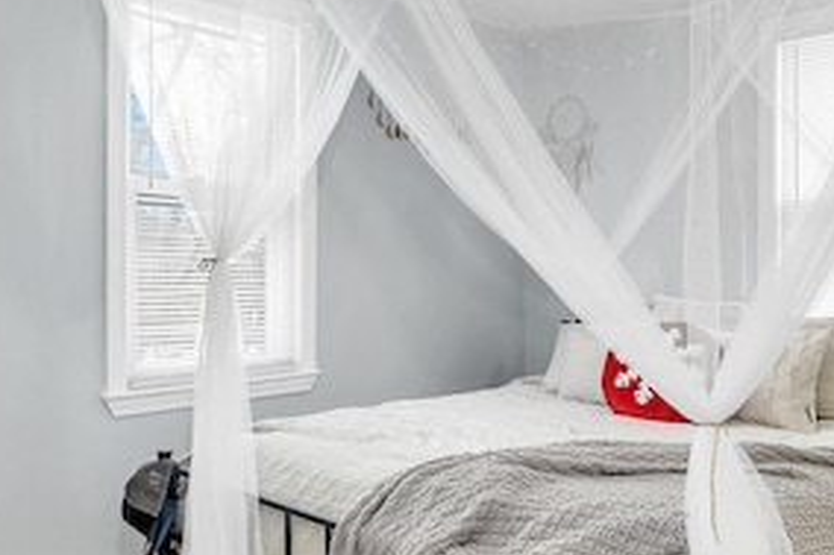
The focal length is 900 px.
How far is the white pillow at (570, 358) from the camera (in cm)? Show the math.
Endpoints: (573, 322), (573, 401)
Physical span ≈ 31.8 cm
Span in the image = 401 - 322 = 79 px
Distance = focal length * physical span / span in the image = 900 * 31.8 / 79 = 362.3 cm
